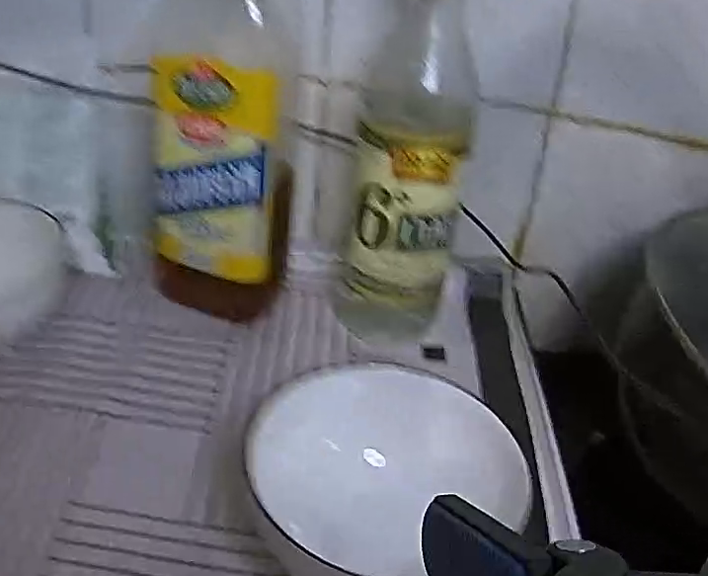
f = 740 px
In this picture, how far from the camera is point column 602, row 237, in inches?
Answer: About 20.3 inches
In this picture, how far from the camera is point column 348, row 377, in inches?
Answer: About 13.1 inches
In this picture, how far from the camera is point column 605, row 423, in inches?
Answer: About 18.4 inches
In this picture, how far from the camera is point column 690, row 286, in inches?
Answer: About 15.1 inches
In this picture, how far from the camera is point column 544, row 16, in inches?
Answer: About 17.0 inches
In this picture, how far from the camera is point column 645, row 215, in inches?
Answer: About 19.8 inches
